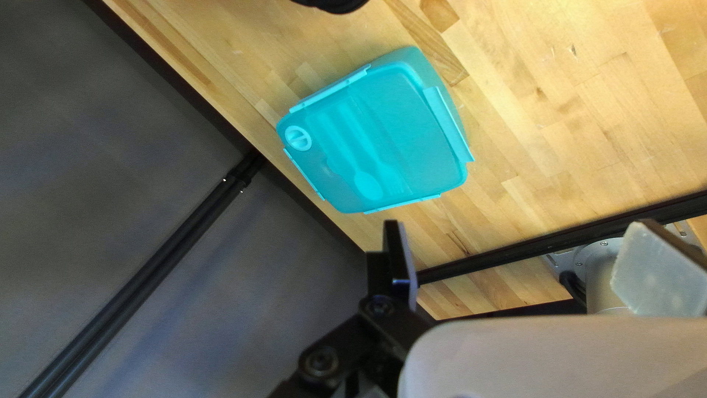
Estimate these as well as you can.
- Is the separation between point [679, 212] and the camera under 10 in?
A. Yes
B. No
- B. No
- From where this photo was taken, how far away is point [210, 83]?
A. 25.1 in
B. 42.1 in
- A. 25.1 in
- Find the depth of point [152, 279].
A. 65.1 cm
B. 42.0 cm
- A. 65.1 cm
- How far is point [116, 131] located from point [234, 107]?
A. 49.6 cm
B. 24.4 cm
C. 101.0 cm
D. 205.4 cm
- B. 24.4 cm
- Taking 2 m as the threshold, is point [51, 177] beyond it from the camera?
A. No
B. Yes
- A. No
